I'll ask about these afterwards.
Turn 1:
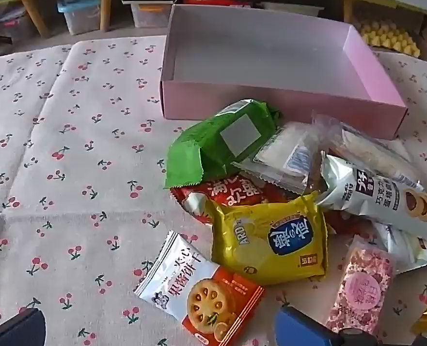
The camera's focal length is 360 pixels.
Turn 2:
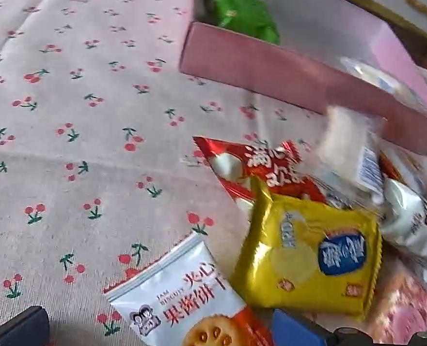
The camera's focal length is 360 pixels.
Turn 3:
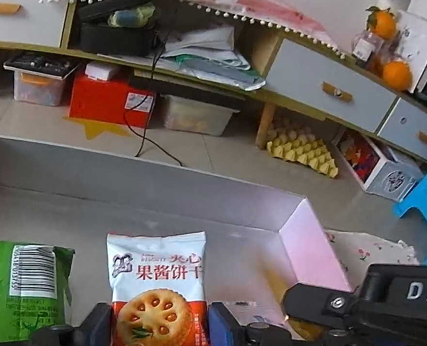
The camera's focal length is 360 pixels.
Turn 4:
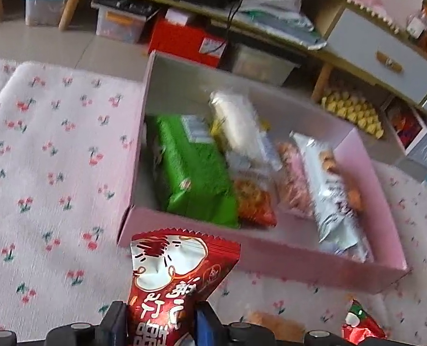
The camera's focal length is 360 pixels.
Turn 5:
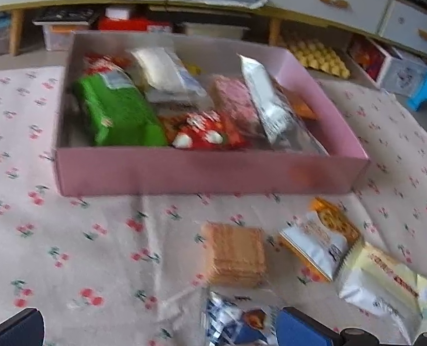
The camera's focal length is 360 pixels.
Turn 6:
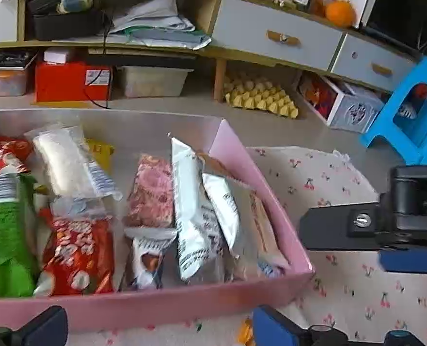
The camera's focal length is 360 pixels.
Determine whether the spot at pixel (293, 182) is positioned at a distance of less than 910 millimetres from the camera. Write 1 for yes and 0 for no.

1

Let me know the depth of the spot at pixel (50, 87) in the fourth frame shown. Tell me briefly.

Roughly 318 millimetres from the viewpoint.

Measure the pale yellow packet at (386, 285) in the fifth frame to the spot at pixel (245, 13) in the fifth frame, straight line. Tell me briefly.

Roughly 1032 millimetres in a straight line.

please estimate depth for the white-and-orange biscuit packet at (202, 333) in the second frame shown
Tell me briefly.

Roughly 137 millimetres.

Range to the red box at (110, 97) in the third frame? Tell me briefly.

I'd say 922 millimetres.

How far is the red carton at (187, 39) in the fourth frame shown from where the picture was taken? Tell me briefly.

It's about 1031 millimetres away.

